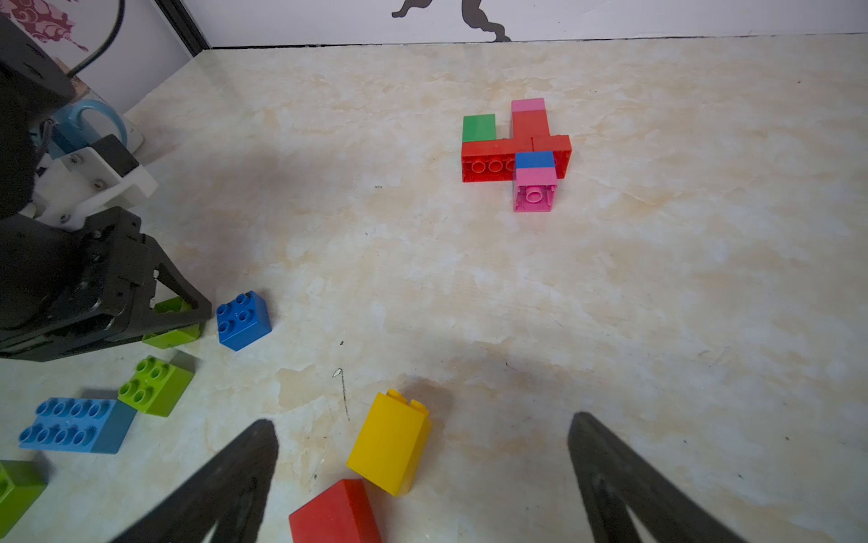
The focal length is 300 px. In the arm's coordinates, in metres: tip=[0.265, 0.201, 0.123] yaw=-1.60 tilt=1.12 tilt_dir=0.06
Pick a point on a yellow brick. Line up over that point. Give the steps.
Yellow brick: pixel (390, 444)
Going straight down, the gripper lands at: (457, 469)
Gap right in the picture ~ -0.034 m
Gap up in the picture ~ 0.009 m
Picture right, in the arm's axes = (cos(yaw), sin(yaw)) = (cos(-1.60), sin(-1.60)) = (-0.029, -1.000)
Picture up, in the arm's axes = (-sin(yaw), cos(yaw)) = (1.000, -0.029)
Move = gap right * picture right + gap up * picture up = -0.034 * (-0.029, -1.000) + 0.009 * (1.000, -0.029) = (0.010, 0.034) m
New position = tip + move = (0.265, 0.201) + (0.010, 0.034) = (0.275, 0.235) m
Length of the move = sqrt(0.010**2 + 0.034**2) = 0.035 m
Lined up to begin with (within 0.02 m)? 0.035 >= 0.02, so no
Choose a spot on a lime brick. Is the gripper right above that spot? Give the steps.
Lime brick: pixel (155, 389)
Going straight down, the gripper lands at: (457, 469)
Gap right in the picture ~ -0.217 m
Gap up in the picture ~ 0.046 m
Picture right, in the arm's axes = (cos(yaw), sin(yaw)) = (cos(-1.60), sin(-1.60)) = (-0.029, -1.000)
Picture up, in the arm's axes = (-sin(yaw), cos(yaw)) = (1.000, -0.029)
Move = gap right * picture right + gap up * picture up = -0.217 * (-0.029, -1.000) + 0.046 * (1.000, -0.029) = (0.052, 0.216) m
New position = tip + move = (0.265, 0.201) + (0.052, 0.216) = (0.317, 0.417) m
Length of the move = sqrt(0.052**2 + 0.216**2) = 0.222 m
Lined up (within 0.02 m)? 0.222 >= 0.02, so no
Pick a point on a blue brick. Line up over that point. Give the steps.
Blue brick: pixel (73, 425)
Going straight down, the gripper lands at: (457, 469)
Gap right in the picture ~ -0.275 m
Gap up in the picture ~ 0.025 m
Picture right, in the arm's axes = (cos(yaw), sin(yaw)) = (cos(-1.60), sin(-1.60)) = (-0.029, -1.000)
Picture up, in the arm's axes = (-sin(yaw), cos(yaw)) = (1.000, -0.029)
Move = gap right * picture right + gap up * picture up = -0.275 * (-0.029, -1.000) + 0.025 * (1.000, -0.029) = (0.033, 0.274) m
New position = tip + move = (0.265, 0.201) + (0.033, 0.274) = (0.298, 0.475) m
Length of the move = sqrt(0.033**2 + 0.274**2) = 0.276 m
Lined up to begin with (within 0.02 m)? 0.276 >= 0.02, so no
